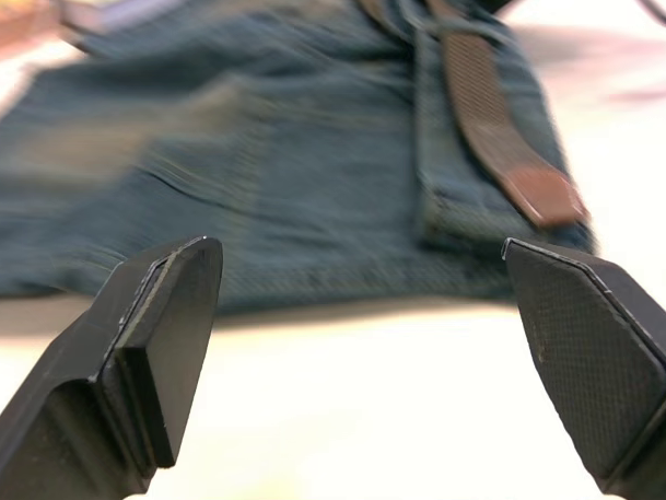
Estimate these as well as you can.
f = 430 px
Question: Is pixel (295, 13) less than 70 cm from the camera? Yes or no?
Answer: yes

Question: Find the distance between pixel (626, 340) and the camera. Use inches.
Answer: 2.4

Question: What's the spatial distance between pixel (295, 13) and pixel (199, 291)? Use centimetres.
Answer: 31.3

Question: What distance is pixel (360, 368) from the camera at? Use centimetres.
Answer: 16.8

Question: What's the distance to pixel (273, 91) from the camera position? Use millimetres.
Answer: 276

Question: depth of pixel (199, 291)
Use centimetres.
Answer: 8.2

